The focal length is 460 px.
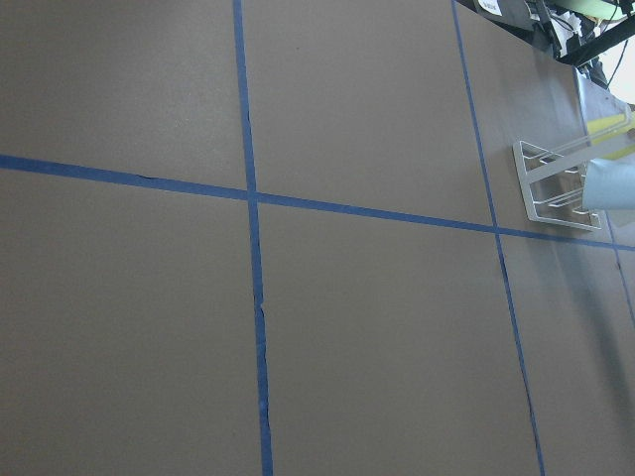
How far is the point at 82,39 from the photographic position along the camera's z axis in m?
0.372

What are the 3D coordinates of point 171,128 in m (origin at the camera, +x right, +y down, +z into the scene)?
(-0.127, -0.097, 0.399)

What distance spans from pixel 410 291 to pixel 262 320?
0.639ft

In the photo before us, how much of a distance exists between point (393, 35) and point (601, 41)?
0.710m

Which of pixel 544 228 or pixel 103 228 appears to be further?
pixel 544 228

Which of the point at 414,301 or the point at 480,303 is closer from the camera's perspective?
the point at 414,301

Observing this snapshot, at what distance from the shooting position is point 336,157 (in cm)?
50.9

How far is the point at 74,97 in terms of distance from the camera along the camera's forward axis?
35.7 cm

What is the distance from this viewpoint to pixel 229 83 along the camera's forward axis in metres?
0.448

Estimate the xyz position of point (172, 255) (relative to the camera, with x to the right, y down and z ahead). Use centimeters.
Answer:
(-11.7, 1.2, 37.1)

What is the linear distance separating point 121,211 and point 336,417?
0.850 ft

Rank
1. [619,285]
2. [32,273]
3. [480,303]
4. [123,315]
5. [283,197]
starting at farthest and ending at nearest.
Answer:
[619,285] → [480,303] → [283,197] → [123,315] → [32,273]

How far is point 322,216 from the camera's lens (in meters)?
0.475

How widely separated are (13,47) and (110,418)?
28.0 cm

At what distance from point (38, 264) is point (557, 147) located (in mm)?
860

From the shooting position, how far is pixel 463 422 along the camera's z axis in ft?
1.706

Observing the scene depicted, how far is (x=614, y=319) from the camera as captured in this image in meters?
0.816

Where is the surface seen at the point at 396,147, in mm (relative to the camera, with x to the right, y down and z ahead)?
(98, -117, 575)

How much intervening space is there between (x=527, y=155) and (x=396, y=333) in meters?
0.453

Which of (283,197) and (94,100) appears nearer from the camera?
(94,100)

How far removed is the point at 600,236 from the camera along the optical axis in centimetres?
86.9

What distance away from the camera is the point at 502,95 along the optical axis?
2.559ft

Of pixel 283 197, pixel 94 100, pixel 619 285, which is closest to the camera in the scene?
pixel 94 100
